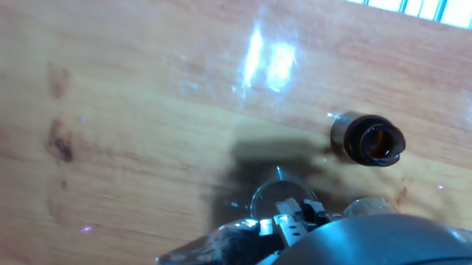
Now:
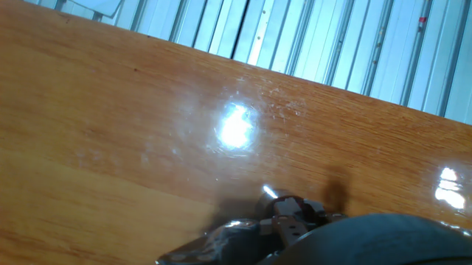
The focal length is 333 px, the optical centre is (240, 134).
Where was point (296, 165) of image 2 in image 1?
[369, 89]
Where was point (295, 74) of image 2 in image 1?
[370, 4]
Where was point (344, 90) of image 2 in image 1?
[416, 18]
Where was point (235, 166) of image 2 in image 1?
[314, 93]
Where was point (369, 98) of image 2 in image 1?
[440, 24]
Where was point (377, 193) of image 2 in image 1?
[442, 111]
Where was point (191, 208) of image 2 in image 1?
[277, 130]
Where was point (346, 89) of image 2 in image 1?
[419, 16]
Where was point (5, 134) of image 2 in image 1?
[116, 71]
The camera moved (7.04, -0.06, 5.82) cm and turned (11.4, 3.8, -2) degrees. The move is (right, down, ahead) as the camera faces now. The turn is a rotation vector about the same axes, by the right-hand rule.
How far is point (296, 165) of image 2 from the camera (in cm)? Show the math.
In image 1: (369, 89)
Lens distortion: small
Corrected for the turn = (369, 89) rotated by (-11.4, -3.8, 2) degrees = (344, 160)
Shift in x = 344 - 296 = 48 px
Pixels from centre = 344 - 240 = 104 px
Depth = (focal length * move right - pixels from centre * move ahead) / shift = (333 * 7.04 - 104 * 5.82) / 48 = (2344.32 - 605.28) / 48 = 1739.04 / 48 = 36.2 cm
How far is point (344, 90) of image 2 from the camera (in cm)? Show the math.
In image 1: (416, 18)
Lens distortion: small
Corrected for the turn = (416, 18) rotated by (-11.4, -3.8, 2) degrees = (384, 96)
Shift in x = 384 - 344 = 40 px
Pixels from centre = 384 - 240 = 144 px
Depth = (focal length * move right - pixels from centre * move ahead) / shift = (333 * 7.04 - 144 * 5.82) / 40 = (2344.32 - 838.08) / 40 = 1506.24 / 40 = 37.7 cm
